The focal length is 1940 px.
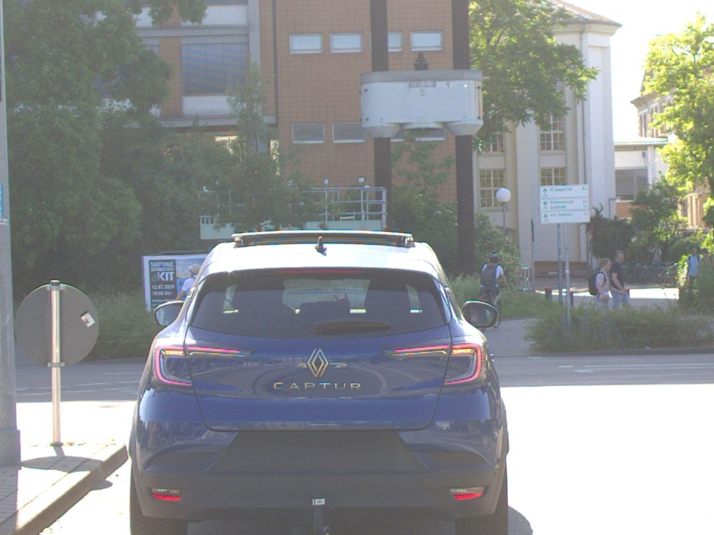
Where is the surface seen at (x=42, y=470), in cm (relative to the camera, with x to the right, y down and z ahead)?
(-200, 128, 1237)

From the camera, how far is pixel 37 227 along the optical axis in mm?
52017

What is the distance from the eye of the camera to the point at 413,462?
851cm

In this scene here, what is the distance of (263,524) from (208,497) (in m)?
0.26

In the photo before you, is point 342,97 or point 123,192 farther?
point 342,97

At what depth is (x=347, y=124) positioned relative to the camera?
7834 cm

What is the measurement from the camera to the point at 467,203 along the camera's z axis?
217ft

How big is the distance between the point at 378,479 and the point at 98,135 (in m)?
43.9

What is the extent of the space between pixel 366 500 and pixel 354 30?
7069cm

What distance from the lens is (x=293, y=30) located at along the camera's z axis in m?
78.4

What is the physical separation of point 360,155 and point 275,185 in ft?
126

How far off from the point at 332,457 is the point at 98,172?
46315 millimetres

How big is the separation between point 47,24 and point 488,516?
4651 centimetres

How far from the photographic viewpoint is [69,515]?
1083 centimetres

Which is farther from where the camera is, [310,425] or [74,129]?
[74,129]

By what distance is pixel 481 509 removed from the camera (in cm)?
854

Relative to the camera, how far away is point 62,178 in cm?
5471

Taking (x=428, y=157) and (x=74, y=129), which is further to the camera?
(x=428, y=157)

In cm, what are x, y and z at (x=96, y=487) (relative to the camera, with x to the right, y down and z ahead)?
(-159, 134, 1190)

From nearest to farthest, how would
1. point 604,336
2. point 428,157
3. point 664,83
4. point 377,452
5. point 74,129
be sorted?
point 377,452, point 604,336, point 74,129, point 428,157, point 664,83

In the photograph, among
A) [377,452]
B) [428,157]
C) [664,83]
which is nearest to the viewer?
[377,452]

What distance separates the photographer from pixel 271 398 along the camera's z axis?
852 centimetres

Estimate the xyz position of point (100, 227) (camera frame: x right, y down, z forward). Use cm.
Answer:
(-690, -105, 5222)
